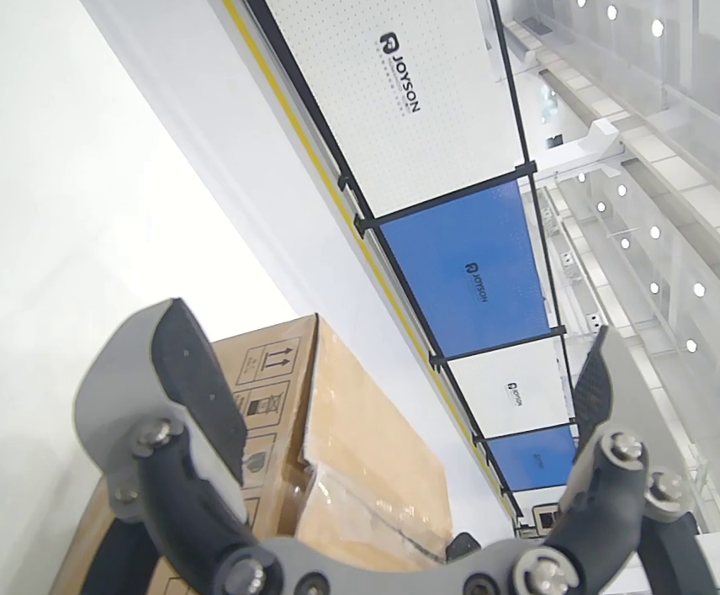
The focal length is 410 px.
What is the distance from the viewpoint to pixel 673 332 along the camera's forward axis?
6.221 meters

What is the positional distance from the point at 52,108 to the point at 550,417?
4.162 meters

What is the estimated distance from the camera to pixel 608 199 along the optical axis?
7192 millimetres

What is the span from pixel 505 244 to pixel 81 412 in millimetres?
2764

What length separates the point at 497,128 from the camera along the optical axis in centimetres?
217.7

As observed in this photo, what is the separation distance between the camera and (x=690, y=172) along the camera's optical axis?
561.0 centimetres

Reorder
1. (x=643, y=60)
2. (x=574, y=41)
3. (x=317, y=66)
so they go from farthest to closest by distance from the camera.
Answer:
(x=574, y=41), (x=643, y=60), (x=317, y=66)

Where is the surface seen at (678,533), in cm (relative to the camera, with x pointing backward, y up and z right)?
(-6.6, -4.5, 5.9)

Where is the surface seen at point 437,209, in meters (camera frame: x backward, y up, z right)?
(-2.539, 0.561, 0.497)

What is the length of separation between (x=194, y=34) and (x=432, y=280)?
1.967 m

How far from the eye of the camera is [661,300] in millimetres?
6415

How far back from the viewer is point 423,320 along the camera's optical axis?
10.358 ft

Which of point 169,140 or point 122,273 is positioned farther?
point 169,140

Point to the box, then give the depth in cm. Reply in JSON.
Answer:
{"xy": [354, 454], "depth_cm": 29.7}

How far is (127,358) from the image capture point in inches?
3.47

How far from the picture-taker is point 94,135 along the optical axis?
370mm

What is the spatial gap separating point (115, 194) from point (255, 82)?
1823 millimetres

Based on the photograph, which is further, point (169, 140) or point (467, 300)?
point (467, 300)
